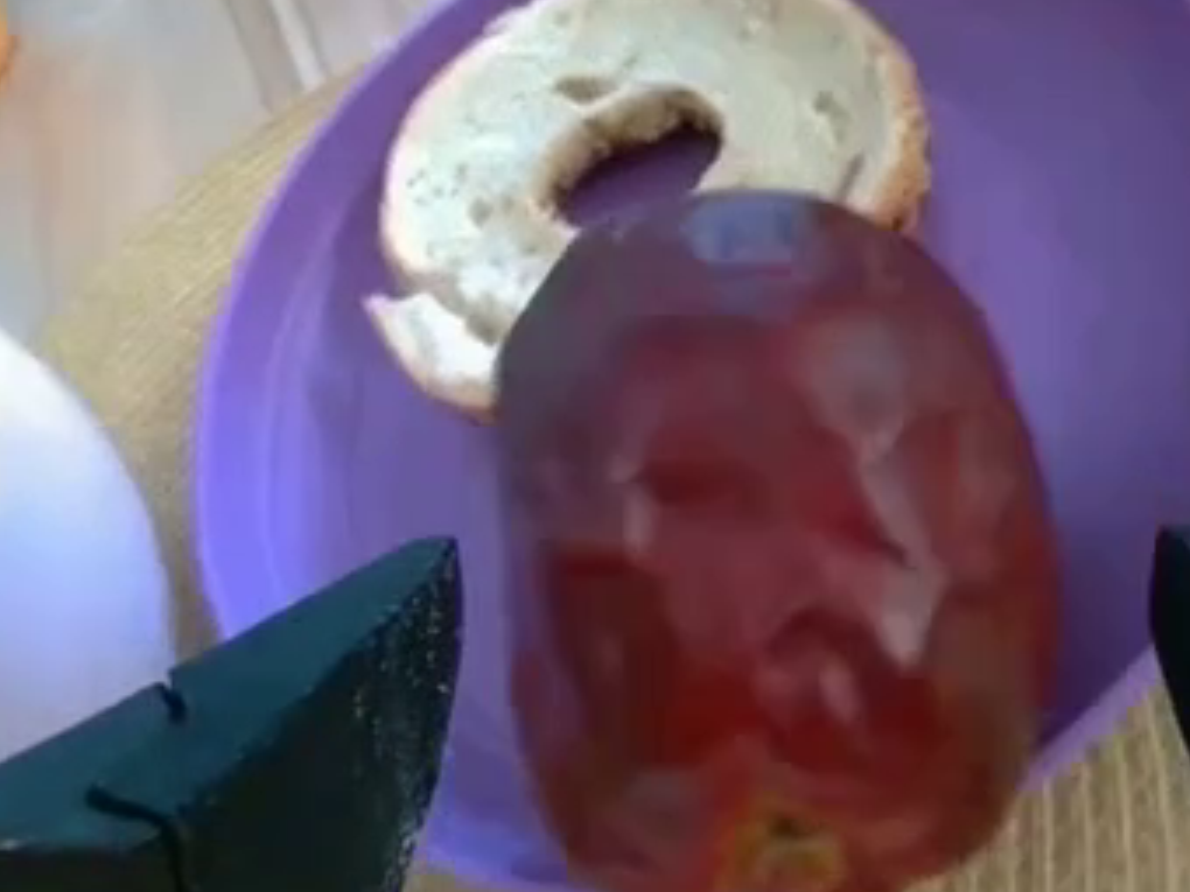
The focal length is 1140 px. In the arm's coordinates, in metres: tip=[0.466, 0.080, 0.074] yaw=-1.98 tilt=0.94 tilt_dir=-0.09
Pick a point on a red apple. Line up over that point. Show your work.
Red apple: at (785, 561)
Where the gripper would land: (816, 582)
Offset right in the picture: about -0.002 m
Offset up in the picture: about 0.002 m
Picture right, in the arm's axes = (cos(yaw), sin(yaw)) = (cos(-1.98), sin(-1.98)) = (-0.398, -0.917)
Picture up, in the arm's axes = (-sin(yaw), cos(yaw)) = (0.917, -0.398)
Move = offset right * picture right + offset up * picture up = -0.002 * (-0.398, -0.917) + 0.002 * (0.917, -0.398) = (0.003, 0.001) m
Target = tip + move = (0.466, 0.080) + (0.003, 0.001) = (0.469, 0.081) m
Distance to move = sqrt(0.003^2 + 0.001^2) = 0.003 m
Already lined up (within 0.02 m)? 0.003 < 0.02, so yes
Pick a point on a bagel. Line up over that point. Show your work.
Bagel: at (645, 106)
Where the gripper would land: (816, 582)
Offset right in the picture: about -0.045 m
Offset up in the picture: about 0.121 m
Picture right, in the arm's axes = (cos(yaw), sin(yaw)) = (cos(-1.98), sin(-1.98)) = (-0.398, -0.917)
Picture up, in the arm's axes = (-sin(yaw), cos(yaw)) = (0.917, -0.398)
Move = offset right * picture right + offset up * picture up = -0.045 * (-0.398, -0.917) + 0.121 * (0.917, -0.398) = (0.129, -0.007) m
Target = tip + move = (0.466, 0.080) + (0.129, -0.007) = (0.595, 0.073) m
Distance to move = sqrt(0.129^2 + (-0.007)^2) = 0.129 m
Already lined up (within 0.02 m)? 0.129 >= 0.02, so no
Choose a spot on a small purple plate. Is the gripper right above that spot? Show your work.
Small purple plate: at (1135, 211)
Where the gripper would land: (816, 582)
Offset right in the picture: about 0.039 m
Offset up in the picture: about 0.077 m
Picture right, in the arm's axes = (cos(yaw), sin(yaw)) = (cos(-1.98), sin(-1.98)) = (-0.398, -0.917)
Picture up, in the arm's axes = (-sin(yaw), cos(yaw)) = (0.917, -0.398)
Move = offset right * picture right + offset up * picture up = 0.039 * (-0.398, -0.917) + 0.077 * (0.917, -0.398) = (0.055, -0.066) m
Target = tip + move = (0.466, 0.080) + (0.055, -0.066) = (0.521, 0.014) m
Distance to move = sqrt(0.055^2 + (-0.066)^2) = 0.086 m
Lined up (within 0.02 m)? 0.086 >= 0.02, so no
